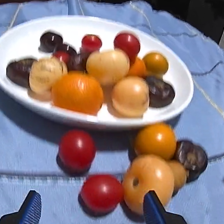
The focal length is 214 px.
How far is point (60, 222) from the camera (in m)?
0.149
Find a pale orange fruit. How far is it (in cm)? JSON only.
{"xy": [148, 183], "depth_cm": 14.3}
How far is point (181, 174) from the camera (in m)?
0.166
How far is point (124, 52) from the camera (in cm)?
20.9
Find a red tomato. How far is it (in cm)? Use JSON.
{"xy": [77, 150], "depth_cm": 16.3}
